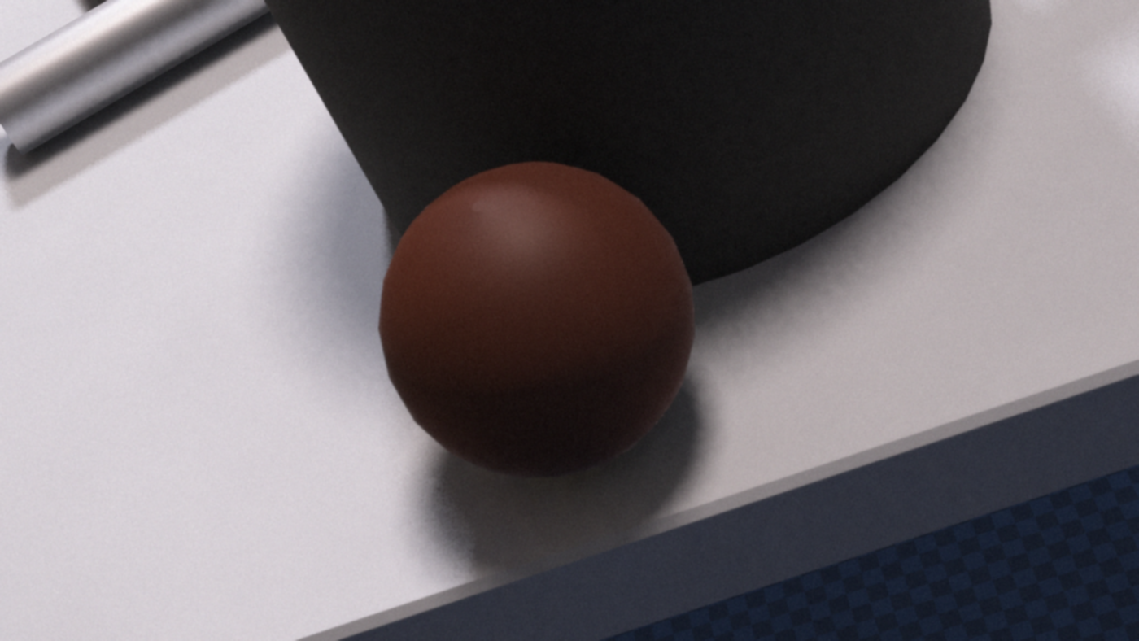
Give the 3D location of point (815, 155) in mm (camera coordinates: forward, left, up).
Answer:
(484, -55, 37)

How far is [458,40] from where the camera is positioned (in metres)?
0.46

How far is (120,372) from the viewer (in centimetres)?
55.1

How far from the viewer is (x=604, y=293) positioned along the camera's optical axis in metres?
0.43

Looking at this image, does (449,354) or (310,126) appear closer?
(449,354)

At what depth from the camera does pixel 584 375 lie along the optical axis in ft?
1.40

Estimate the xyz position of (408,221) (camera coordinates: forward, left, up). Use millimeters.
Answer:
(526, 39, 24)

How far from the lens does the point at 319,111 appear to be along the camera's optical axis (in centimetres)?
60.6

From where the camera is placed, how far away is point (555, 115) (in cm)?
46.5

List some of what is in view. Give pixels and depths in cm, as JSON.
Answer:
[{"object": "ball", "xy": [536, 320], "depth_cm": 42.4}]

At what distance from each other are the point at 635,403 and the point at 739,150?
71 mm

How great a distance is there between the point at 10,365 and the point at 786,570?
22.5 cm

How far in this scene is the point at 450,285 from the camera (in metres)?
0.43

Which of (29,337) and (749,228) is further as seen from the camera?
(29,337)

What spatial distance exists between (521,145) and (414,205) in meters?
0.05

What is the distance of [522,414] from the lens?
430 millimetres

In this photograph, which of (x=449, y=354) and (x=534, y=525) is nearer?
(x=449, y=354)

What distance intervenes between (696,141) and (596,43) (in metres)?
0.04
